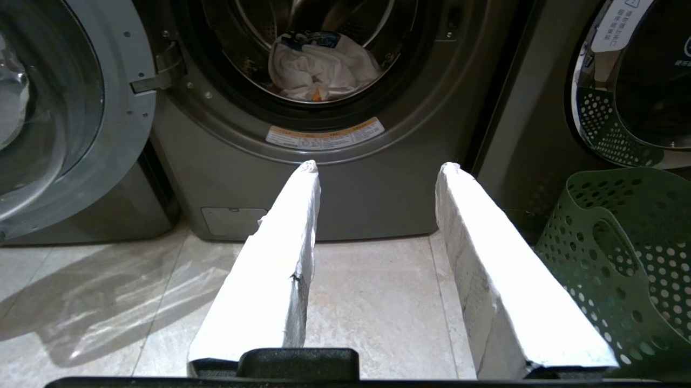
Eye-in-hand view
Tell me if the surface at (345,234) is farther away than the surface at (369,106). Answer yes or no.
Yes
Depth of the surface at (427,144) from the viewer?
0.738 m
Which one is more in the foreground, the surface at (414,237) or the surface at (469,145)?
The surface at (469,145)
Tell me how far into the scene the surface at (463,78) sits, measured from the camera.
0.638 m
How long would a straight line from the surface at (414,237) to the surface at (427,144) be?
0.331 m
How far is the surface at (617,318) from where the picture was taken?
0.580 m
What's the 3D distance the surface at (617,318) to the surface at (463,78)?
0.484 m
